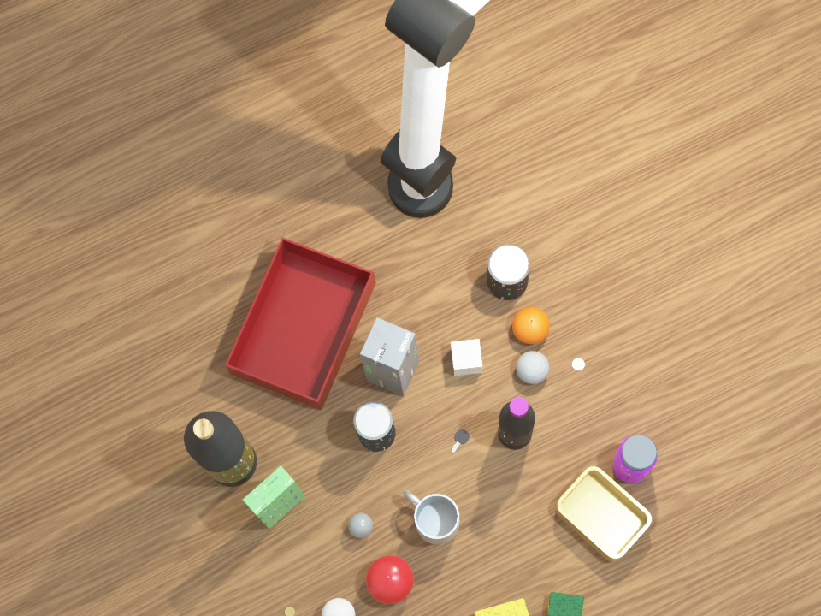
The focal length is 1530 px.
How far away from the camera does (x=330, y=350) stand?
9.030 feet

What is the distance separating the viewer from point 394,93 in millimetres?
2884

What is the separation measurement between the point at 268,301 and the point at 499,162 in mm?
497

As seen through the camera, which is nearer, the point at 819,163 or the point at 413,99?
the point at 413,99

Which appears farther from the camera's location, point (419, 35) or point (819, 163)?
point (819, 163)

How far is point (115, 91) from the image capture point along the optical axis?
290.6 centimetres

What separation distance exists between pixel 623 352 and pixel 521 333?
192 mm

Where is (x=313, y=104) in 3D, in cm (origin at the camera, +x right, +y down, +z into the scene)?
(-18.3, -38.2, 288.4)

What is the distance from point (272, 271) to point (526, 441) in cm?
54.6

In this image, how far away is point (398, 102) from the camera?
2879 millimetres

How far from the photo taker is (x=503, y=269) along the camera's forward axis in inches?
105.08

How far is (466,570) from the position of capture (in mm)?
2642

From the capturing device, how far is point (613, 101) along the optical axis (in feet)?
9.395

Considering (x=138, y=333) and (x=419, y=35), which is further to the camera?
(x=138, y=333)

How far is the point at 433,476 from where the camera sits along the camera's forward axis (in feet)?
8.817

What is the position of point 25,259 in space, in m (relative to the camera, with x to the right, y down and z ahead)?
(-0.709, -0.089, 2.823)

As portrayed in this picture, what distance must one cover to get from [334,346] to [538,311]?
37.0cm
